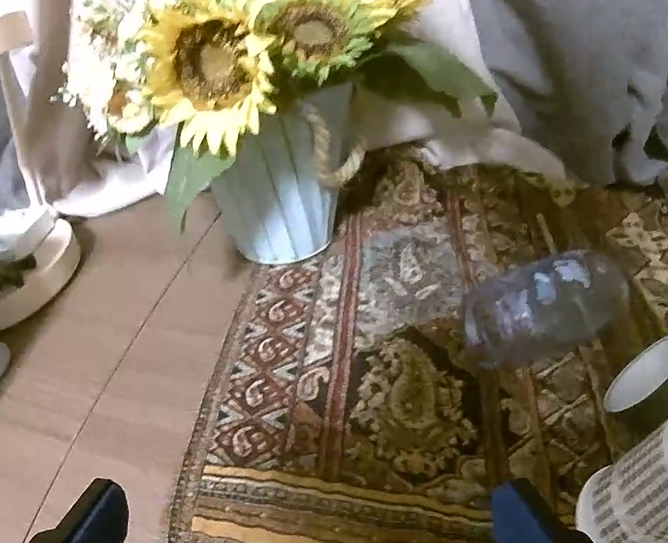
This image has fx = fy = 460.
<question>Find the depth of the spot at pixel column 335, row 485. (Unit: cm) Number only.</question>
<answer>24.2</answer>
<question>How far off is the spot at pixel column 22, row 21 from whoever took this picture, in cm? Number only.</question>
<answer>29.1</answer>
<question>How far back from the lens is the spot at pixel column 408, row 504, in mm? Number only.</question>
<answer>230</answer>
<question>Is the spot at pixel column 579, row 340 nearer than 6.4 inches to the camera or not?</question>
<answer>no</answer>
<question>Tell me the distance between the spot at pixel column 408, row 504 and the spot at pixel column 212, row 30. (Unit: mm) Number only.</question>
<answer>293</answer>
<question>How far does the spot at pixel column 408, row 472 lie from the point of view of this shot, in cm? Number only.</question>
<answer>24.5</answer>
